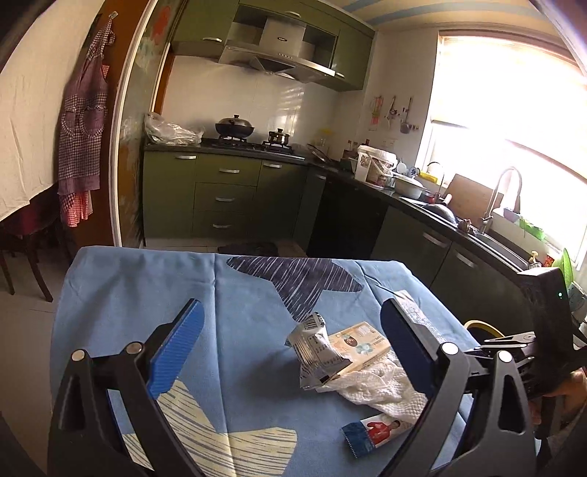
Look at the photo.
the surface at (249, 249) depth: 5.9ft
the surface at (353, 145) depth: 6.3ft
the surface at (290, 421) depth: 0.5ft
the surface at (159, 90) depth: 4.2ft
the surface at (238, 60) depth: 4.7ft
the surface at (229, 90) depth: 5.4ft
